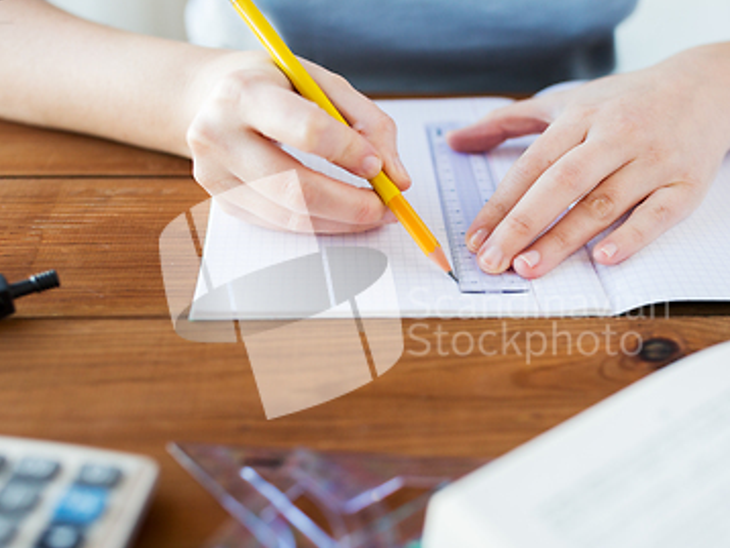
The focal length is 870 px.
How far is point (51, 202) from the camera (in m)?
0.389
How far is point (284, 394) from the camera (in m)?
0.305
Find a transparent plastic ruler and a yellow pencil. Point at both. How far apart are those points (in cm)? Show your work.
Transparent plastic ruler: at (463, 210), depth: about 39.9 cm
Yellow pencil: at (325, 104), depth: about 37.1 cm
Gap in the image plane: about 7.4 cm
Depth gap = 39.9 - 37.1 = 2.8 cm
Distance = sqrt(gap in the image plane^2 + depth gap^2) = sqrt(7.4^2 + 2.8^2) = 7.9 cm
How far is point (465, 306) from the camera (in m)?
0.344
